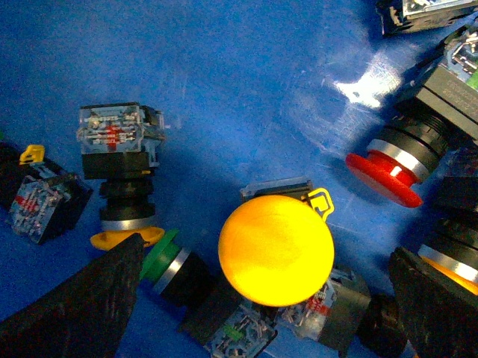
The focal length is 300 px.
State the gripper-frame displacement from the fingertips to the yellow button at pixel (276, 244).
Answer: right by 0.3 centimetres; up by 0.5 centimetres; back by 0.4 centimetres
